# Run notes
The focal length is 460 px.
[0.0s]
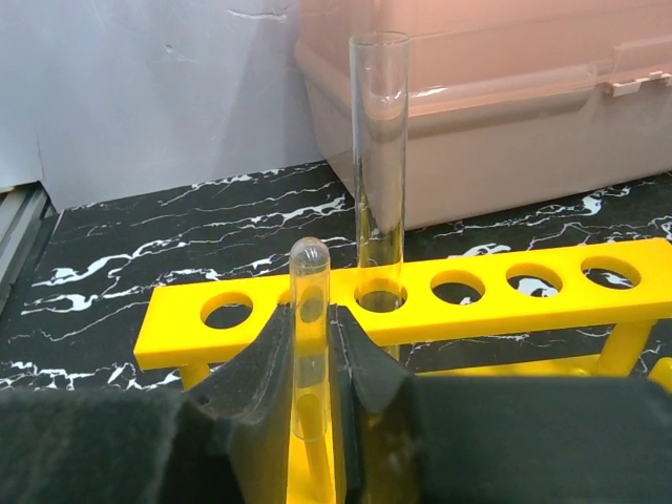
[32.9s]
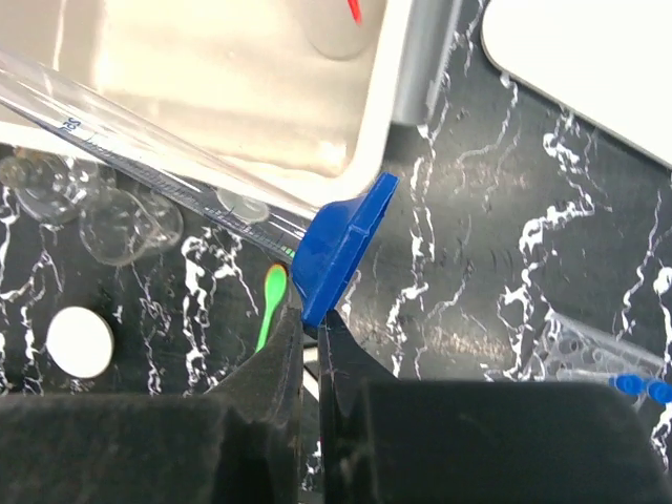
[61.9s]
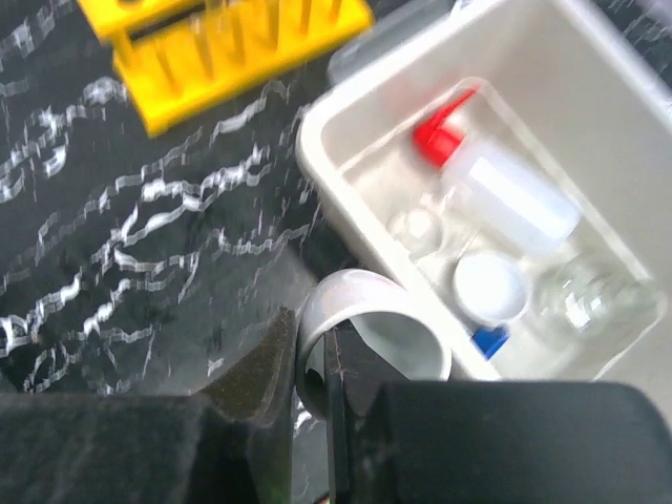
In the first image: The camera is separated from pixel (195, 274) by 35.2cm.
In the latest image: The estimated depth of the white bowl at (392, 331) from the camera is 15.5cm.
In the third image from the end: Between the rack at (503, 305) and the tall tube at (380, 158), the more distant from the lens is the rack.
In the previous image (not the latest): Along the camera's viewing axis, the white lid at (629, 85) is 34.8cm out.
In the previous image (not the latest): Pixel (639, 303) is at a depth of 36.8cm.
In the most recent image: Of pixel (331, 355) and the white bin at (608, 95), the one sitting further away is the white bin at (608, 95).
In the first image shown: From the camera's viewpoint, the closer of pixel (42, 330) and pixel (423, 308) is pixel (423, 308).
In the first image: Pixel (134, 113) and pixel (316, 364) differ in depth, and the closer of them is pixel (316, 364).
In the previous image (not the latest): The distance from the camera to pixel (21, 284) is 42.8cm.
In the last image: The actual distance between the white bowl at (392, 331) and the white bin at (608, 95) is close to 26.7cm.
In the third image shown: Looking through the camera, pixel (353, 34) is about 43.9cm away.
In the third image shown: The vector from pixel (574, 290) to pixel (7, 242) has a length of 48.7cm.
